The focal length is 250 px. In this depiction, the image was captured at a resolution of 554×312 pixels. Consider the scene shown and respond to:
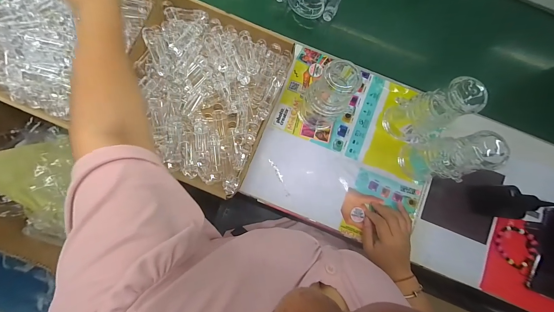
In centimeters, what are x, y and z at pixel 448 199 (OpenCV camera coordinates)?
(34.7, 8.7, 49.8)

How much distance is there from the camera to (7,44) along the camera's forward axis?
423 mm

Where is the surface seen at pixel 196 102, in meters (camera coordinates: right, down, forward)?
(-0.152, -0.102, 0.465)

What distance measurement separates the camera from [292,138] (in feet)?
1.629

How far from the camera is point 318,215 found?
1.593 ft

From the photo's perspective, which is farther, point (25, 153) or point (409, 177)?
point (25, 153)

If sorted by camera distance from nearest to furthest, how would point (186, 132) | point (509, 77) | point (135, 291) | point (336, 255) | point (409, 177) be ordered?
point (135, 291) → point (336, 255) → point (186, 132) → point (409, 177) → point (509, 77)

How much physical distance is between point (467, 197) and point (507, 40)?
1.781 feet

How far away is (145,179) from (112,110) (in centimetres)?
10.2

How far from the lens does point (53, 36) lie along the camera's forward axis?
0.447 metres

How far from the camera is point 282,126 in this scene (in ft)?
1.634

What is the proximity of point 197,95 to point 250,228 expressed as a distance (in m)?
0.306

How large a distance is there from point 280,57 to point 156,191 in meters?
0.332

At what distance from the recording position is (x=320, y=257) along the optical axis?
34.6cm

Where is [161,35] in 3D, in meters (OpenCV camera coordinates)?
(-0.216, -0.225, 0.460)

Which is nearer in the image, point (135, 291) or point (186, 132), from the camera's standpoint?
point (135, 291)

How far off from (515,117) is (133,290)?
1.013 metres

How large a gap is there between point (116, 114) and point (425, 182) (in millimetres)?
541

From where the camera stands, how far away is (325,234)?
546mm

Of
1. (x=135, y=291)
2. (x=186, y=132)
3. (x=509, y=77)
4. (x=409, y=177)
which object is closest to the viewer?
(x=135, y=291)

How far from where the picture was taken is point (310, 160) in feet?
1.626

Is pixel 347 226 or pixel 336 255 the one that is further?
pixel 347 226

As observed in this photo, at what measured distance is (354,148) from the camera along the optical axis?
49.8 cm
